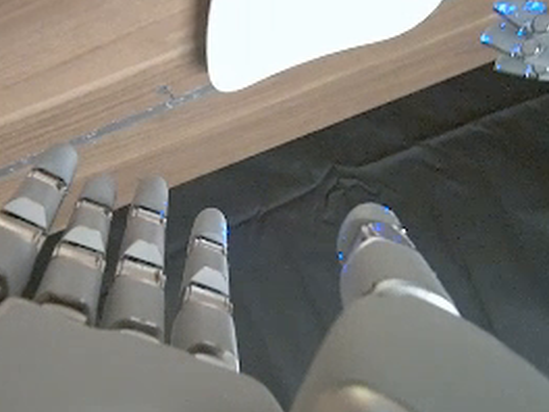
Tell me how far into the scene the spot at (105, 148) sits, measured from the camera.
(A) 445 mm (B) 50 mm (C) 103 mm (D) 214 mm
A

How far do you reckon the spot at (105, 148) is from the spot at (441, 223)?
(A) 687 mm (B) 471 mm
B

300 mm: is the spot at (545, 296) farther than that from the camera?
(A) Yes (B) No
A

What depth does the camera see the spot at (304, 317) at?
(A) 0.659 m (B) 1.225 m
A

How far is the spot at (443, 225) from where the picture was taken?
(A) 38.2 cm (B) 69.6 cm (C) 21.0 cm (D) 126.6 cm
B

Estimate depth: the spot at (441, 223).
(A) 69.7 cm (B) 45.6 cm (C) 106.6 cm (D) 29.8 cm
A

